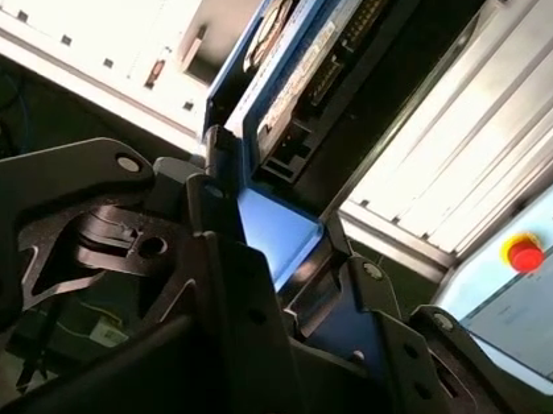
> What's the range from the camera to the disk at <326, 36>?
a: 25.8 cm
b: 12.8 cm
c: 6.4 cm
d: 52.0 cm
b
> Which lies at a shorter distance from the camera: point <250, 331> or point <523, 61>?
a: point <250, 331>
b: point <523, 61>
a
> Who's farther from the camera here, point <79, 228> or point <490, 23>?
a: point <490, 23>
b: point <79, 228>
a
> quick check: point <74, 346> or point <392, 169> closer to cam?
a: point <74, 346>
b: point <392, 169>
b
